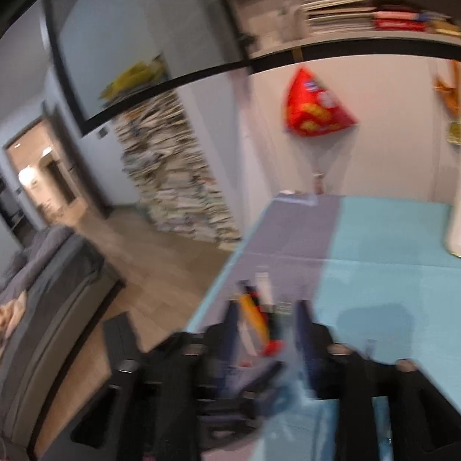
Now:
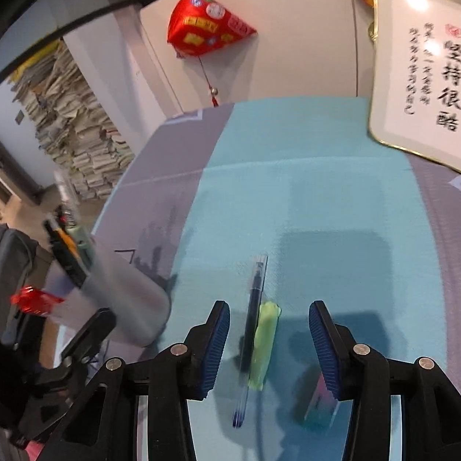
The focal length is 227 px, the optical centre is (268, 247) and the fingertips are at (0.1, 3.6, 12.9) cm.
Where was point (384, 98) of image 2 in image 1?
[460, 219]
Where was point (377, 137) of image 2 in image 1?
[450, 249]
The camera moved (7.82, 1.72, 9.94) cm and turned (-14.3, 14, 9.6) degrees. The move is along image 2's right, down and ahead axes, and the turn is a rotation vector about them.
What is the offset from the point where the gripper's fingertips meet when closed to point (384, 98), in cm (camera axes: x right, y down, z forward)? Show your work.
In image 1: (460, 219)
Lens distortion: too large to triangulate
Depth by eye: about 20.0 cm
Right of the camera: about 13.8 cm
Down from the camera: about -17.8 cm
From the fingertips = (right, down, depth) - fingertips = (13.8, -17.8, 20.0) - (0.1, 3.6, 12.9) = (13.7, -21.4, 7.1) cm
Between the fingers? no
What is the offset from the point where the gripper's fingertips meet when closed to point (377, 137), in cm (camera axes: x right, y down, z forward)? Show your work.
In image 1: (450, 249)
Lens distortion: too large to triangulate
Depth by eye: about 23.3 cm
Right of the camera: about 13.5 cm
Down from the camera: about -13.7 cm
From the fingertips = (right, down, depth) - fingertips = (13.5, -13.7, 23.3) - (0.1, 3.6, 12.9) = (13.4, -17.3, 10.4) cm
Between the fingers? no
